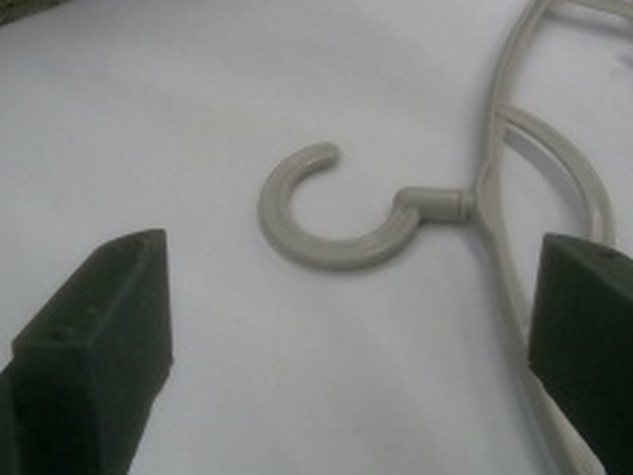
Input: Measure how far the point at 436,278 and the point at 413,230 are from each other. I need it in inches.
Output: Straight line: 0.8in.
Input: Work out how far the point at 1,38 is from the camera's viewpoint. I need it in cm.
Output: That's 31.9cm.
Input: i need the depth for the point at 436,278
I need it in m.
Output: Its depth is about 0.228m.
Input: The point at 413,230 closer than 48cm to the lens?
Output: yes
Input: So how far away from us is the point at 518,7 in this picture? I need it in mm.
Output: It's about 339mm away.
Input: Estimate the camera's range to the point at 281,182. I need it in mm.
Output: Around 251mm.
